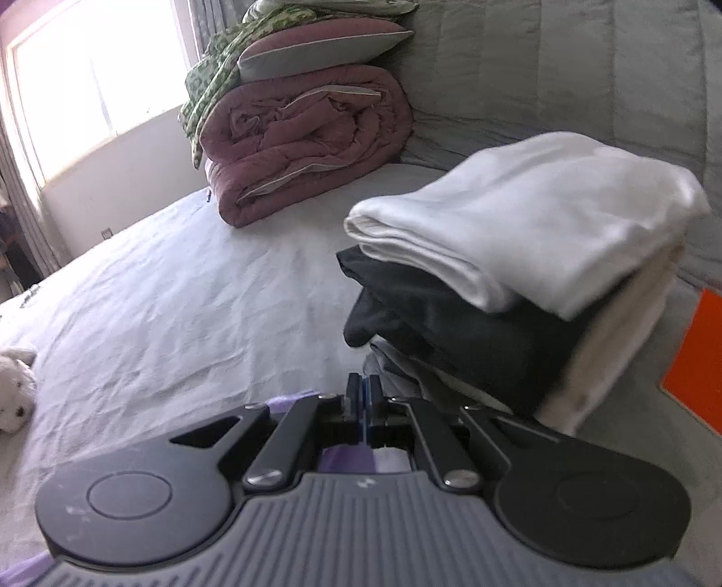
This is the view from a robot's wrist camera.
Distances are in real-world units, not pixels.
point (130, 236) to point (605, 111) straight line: 132.2 centimetres
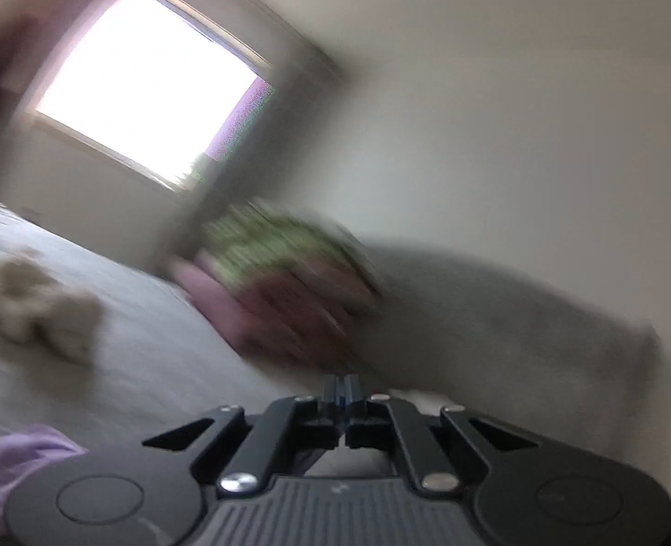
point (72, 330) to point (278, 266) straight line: 78.3 centimetres
